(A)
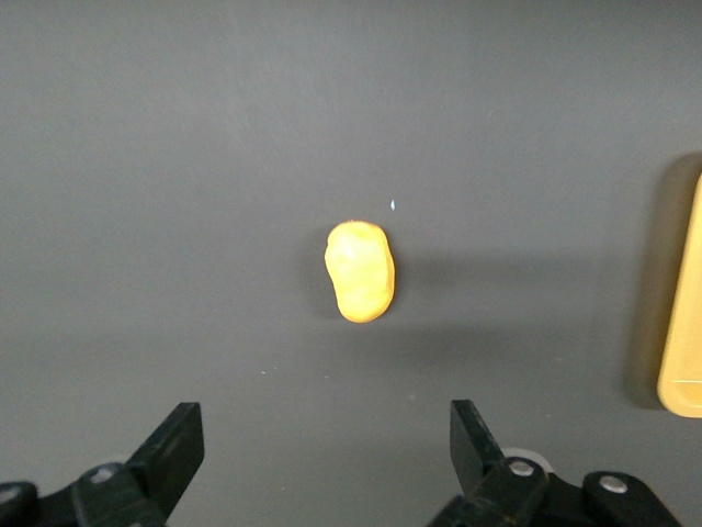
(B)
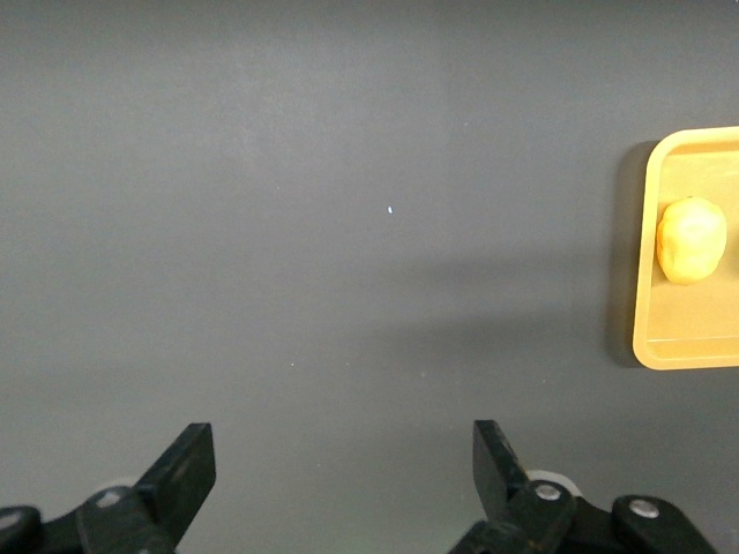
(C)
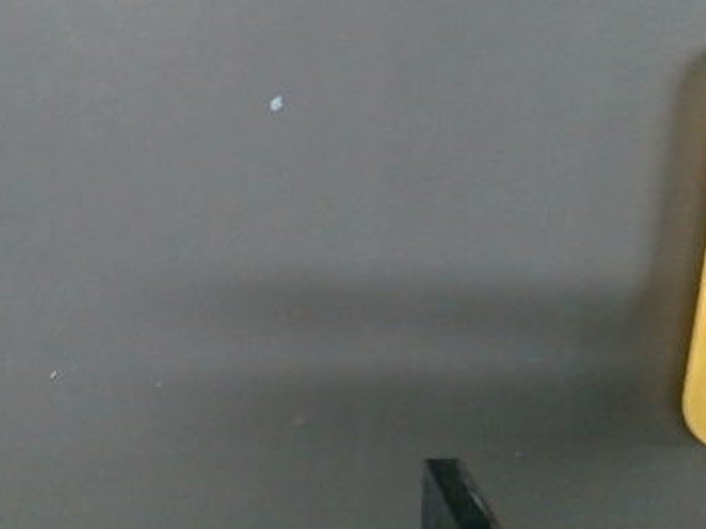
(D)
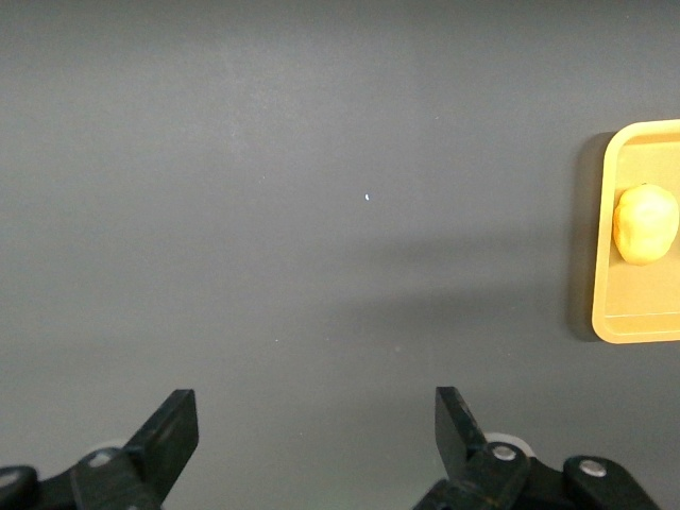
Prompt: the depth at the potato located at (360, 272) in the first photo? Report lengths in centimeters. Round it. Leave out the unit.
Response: 38

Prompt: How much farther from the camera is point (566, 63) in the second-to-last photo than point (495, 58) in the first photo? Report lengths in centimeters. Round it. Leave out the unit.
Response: 11

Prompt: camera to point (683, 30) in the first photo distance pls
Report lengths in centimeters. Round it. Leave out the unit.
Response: 37

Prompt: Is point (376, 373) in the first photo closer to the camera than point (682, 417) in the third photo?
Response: yep

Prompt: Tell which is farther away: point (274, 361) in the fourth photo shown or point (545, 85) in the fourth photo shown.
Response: point (274, 361) in the fourth photo shown

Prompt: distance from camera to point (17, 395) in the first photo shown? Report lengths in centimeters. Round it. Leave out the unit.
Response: 46

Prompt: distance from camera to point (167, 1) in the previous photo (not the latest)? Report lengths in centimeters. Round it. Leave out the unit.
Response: 44

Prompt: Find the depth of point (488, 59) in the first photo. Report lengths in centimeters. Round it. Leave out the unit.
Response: 38

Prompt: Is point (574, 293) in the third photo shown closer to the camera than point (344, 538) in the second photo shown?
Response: yep

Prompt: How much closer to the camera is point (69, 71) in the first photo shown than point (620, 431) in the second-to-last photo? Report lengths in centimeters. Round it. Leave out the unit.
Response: 16

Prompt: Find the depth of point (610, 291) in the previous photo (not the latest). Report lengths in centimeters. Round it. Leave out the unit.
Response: 53

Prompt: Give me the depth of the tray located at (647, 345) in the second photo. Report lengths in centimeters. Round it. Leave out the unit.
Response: 51

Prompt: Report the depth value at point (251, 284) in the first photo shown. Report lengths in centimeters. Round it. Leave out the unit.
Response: 43

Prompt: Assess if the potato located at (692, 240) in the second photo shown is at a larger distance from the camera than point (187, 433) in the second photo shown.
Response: yep

